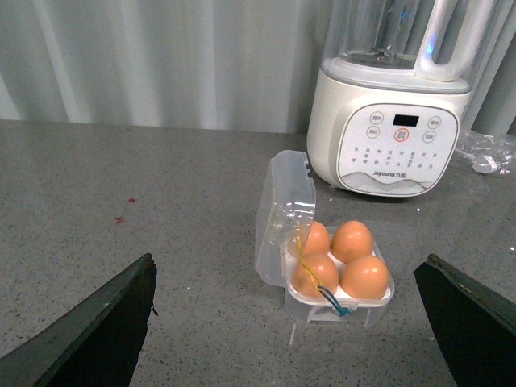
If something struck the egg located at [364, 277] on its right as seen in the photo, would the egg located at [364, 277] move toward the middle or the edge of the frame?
the middle
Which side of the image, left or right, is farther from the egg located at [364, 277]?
left
